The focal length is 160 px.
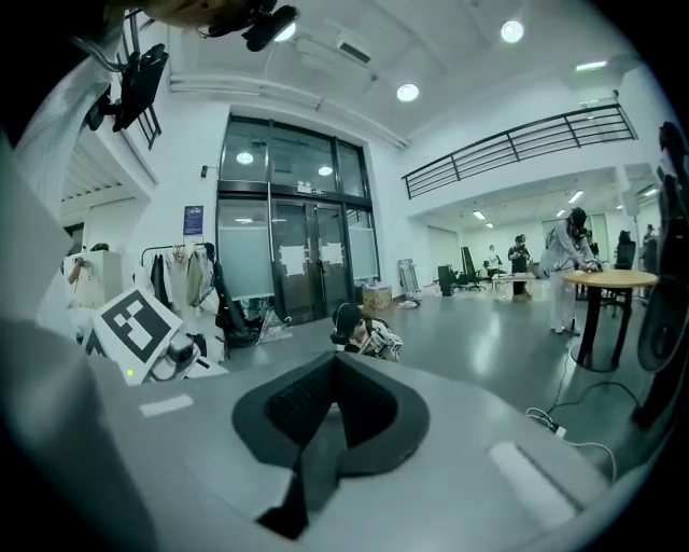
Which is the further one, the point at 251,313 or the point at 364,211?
the point at 364,211

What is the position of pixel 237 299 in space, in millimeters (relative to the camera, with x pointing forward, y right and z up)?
(2515, -1781, -481)

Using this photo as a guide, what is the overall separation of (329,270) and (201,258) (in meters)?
2.333

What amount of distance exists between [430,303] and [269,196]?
425.5 centimetres

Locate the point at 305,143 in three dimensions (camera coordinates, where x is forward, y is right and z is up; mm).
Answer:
(3302, -855, 3083)

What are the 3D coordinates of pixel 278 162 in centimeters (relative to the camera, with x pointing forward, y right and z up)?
(295.2, -132.1, 231.5)

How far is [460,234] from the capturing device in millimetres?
6245

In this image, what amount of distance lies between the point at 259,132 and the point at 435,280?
6.602m

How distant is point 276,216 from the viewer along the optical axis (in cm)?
286.0

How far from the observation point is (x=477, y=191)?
9.295ft

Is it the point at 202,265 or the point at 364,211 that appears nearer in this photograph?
the point at 202,265

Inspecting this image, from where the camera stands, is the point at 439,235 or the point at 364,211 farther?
the point at 439,235

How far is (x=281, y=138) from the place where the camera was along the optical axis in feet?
9.779

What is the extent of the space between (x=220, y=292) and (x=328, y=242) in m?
2.263

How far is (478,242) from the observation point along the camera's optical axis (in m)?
5.749

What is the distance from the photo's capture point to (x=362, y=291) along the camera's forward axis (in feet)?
12.656

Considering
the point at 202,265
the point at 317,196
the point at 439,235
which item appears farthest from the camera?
the point at 439,235

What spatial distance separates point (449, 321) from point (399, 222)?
2.929m

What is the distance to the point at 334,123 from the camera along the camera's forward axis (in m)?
3.282

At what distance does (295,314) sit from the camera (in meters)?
3.049

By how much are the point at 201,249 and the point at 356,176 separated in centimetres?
401.9

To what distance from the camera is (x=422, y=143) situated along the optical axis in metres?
3.846

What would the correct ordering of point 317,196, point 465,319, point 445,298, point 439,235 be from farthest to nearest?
point 439,235 → point 445,298 → point 317,196 → point 465,319
